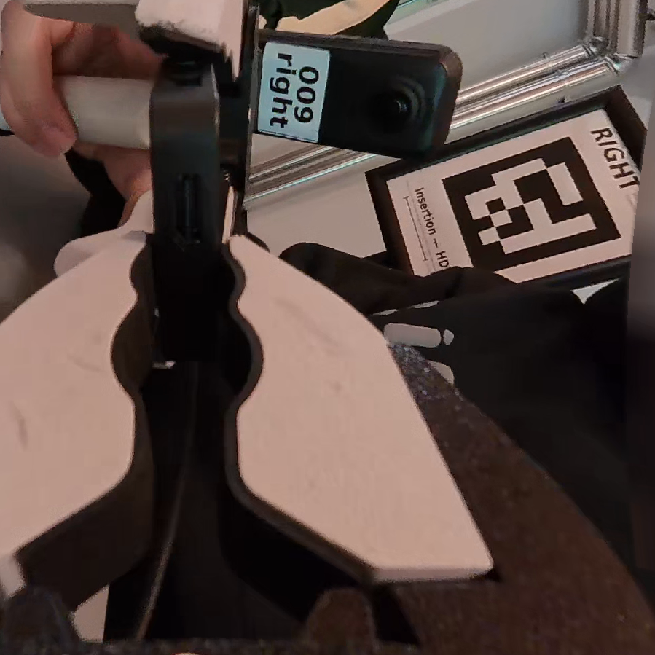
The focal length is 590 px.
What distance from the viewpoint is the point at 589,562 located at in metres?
0.073

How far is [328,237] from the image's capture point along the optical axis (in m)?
3.830

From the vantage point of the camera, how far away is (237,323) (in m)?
0.097

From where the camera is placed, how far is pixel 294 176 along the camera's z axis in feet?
13.312

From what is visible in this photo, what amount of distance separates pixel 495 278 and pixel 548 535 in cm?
45.5

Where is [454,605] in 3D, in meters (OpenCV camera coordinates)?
(0.011, 0.028, 0.066)

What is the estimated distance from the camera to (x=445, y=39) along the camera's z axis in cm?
402.7

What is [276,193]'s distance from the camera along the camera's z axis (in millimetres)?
4065

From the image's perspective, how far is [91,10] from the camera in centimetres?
13.5

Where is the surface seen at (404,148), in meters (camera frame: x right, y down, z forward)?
(0.028, -0.075, 0.253)

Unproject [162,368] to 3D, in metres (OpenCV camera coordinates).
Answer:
(-0.115, 0.027, 0.388)

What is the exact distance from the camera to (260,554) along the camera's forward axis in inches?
2.90

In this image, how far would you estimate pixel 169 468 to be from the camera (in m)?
0.355
